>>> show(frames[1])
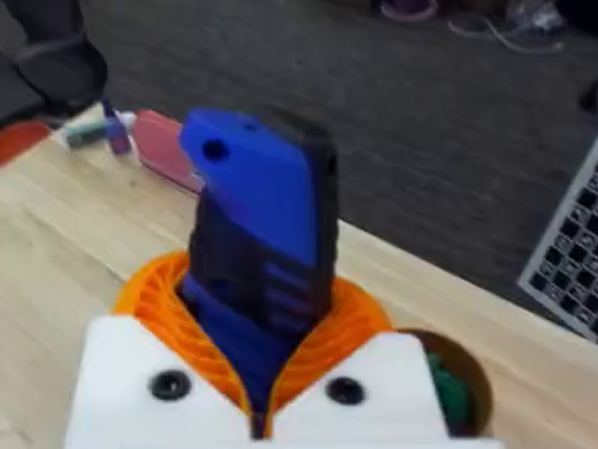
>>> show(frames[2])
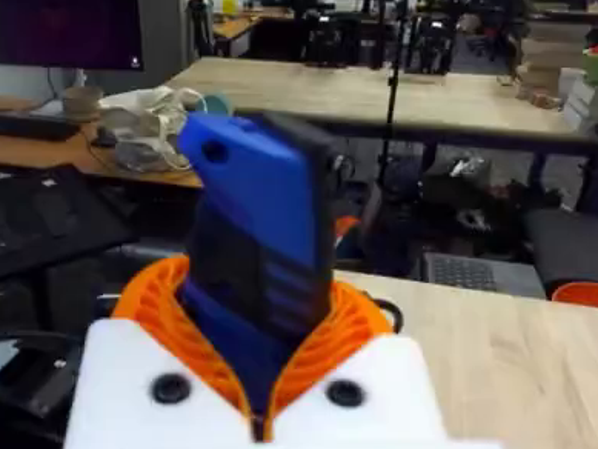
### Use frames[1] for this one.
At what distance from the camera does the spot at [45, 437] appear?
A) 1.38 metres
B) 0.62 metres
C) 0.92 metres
B)

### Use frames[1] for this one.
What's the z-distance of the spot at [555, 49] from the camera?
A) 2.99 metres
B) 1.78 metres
A)

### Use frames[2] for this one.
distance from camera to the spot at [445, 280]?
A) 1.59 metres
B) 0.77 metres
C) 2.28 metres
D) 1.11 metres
D)

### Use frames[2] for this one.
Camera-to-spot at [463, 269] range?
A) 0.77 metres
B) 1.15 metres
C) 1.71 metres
B)

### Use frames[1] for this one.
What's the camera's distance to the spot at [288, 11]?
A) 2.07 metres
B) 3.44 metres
B)

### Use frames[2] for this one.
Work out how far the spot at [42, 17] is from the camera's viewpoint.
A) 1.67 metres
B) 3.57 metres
A)

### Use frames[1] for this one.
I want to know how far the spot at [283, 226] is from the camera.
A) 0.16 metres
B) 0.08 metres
A)

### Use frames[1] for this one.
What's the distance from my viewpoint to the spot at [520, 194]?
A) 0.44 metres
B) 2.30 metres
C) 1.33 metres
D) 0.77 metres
B)

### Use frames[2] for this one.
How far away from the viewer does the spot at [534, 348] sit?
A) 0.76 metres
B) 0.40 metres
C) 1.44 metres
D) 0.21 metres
A)

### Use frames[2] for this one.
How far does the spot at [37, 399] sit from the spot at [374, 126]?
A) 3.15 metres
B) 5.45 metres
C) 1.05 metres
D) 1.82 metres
D)

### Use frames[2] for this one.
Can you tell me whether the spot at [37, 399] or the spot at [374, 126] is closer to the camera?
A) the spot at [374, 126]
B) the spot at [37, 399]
B)

